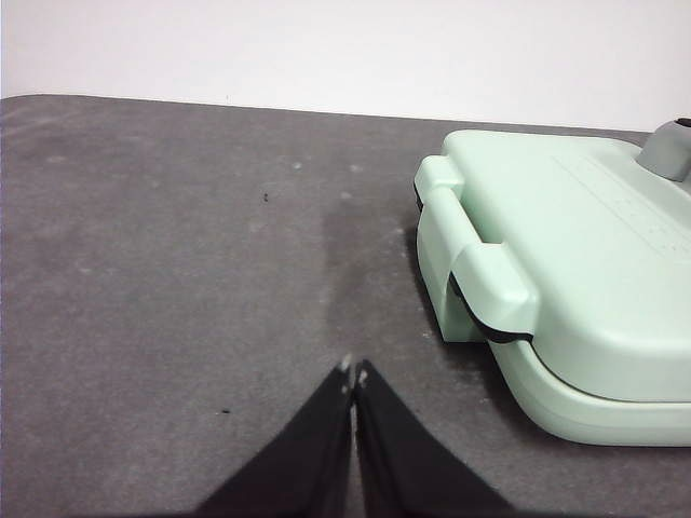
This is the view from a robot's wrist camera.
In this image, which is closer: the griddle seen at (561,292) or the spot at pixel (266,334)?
The griddle seen at (561,292) is nearer.
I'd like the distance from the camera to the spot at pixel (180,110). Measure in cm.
Close to 64.5 centimeters.
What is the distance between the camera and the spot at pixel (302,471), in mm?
Looks like 75 millimeters.
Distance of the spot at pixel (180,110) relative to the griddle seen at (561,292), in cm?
About 57.3 centimeters apart.
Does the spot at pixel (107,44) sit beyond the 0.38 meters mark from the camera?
Yes.
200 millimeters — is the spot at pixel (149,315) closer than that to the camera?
No.
